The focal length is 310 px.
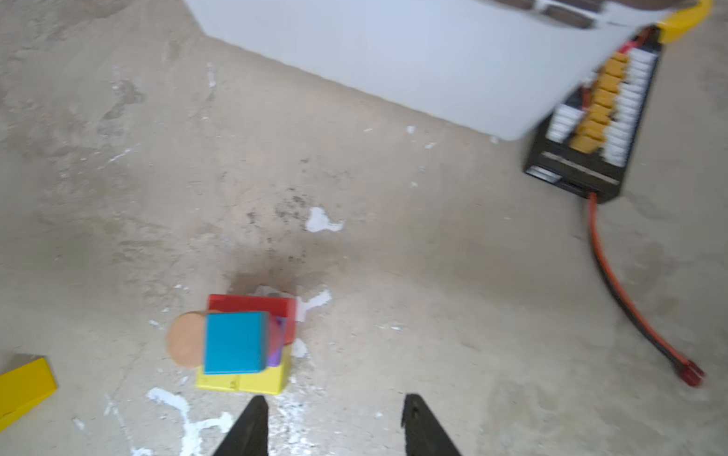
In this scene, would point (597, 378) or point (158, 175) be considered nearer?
point (597, 378)

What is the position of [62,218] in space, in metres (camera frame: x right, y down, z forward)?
(-0.271, -0.008, 0.258)

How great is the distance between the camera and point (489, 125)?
0.266m

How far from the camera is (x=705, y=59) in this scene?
30.8cm

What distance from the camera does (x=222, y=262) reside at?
255 mm

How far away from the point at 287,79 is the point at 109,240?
209mm

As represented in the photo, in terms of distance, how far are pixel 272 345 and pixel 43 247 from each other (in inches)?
9.57

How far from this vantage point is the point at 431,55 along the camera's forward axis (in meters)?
0.216

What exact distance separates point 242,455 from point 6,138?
401mm

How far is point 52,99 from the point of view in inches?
11.18

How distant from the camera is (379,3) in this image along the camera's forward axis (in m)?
0.193

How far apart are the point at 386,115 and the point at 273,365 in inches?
8.42

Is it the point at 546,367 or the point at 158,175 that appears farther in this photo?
the point at 158,175

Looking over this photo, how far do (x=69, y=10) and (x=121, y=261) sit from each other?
0.268 metres

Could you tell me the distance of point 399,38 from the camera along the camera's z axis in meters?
0.212

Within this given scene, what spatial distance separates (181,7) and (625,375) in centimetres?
49.4

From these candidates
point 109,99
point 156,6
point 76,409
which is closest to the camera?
point 76,409

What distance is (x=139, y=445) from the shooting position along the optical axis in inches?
8.75

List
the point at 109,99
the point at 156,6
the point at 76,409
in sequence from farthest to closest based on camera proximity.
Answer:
the point at 156,6 → the point at 109,99 → the point at 76,409

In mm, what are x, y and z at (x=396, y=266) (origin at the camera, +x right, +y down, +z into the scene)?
(25, 29, 259)

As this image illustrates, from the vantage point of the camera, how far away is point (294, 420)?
23.1 centimetres

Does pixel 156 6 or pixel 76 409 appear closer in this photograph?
pixel 76 409

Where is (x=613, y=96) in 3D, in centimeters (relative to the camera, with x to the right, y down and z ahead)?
(19.4, -9.7, 27.0)
